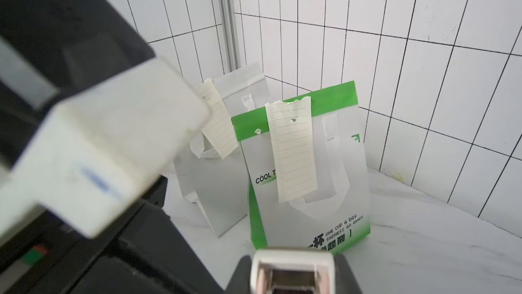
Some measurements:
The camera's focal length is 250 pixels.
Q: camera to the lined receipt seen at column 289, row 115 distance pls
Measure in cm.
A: Approximately 35.6 centimetres.
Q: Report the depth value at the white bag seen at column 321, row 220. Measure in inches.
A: Maybe 15.5 inches.
